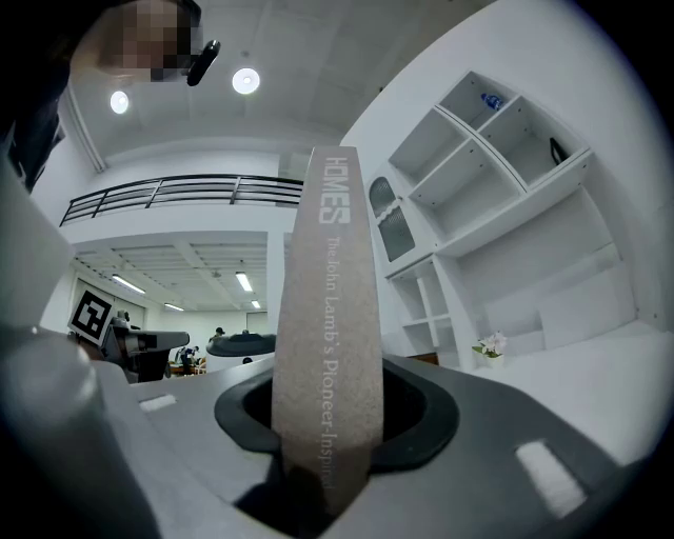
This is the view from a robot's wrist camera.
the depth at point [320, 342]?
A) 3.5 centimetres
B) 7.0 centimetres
B)
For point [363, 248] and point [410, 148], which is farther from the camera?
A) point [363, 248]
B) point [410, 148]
B)
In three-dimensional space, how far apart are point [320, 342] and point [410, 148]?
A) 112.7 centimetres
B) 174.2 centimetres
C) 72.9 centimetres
A)
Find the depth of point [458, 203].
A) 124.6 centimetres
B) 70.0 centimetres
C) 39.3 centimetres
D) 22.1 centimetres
B)
